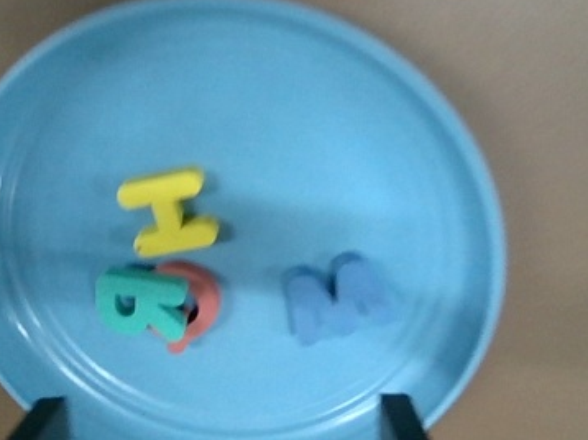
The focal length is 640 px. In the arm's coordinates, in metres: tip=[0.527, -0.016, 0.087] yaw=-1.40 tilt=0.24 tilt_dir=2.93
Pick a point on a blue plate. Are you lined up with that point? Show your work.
Blue plate: pixel (232, 64)
Where the gripper would land: (255, 265)
Gap right in the image ≈ -0.006 m
Gap up in the image ≈ 0.077 m
Image right, in the arm's axes = (cos(yaw), sin(yaw)) = (cos(-1.40), sin(-1.40)) = (0.170, -0.985)
Image up, in the arm's axes = (-sin(yaw), cos(yaw)) = (0.985, 0.170)
Move = gap right * image right + gap up * image up = -0.006 * (0.170, -0.985) + 0.077 * (0.985, 0.170) = (0.075, 0.019) m
Goal = tip + move = (0.527, -0.016) + (0.075, 0.019) = (0.602, 0.003) m
Distance to move = sqrt(0.075^2 + 0.019^2) = 0.077 m
Lined up (within 0.02 m)? 0.077 >= 0.02, so no
